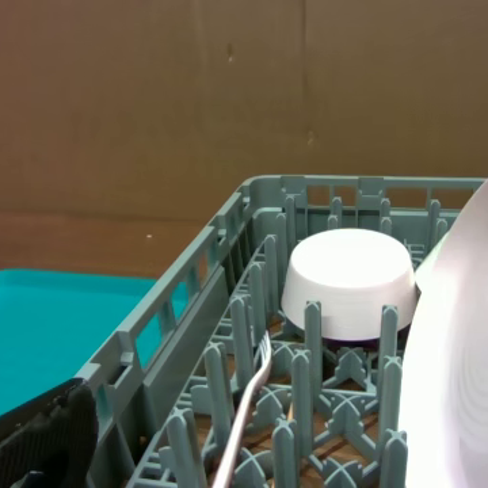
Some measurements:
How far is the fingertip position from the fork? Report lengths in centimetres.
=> 18.3
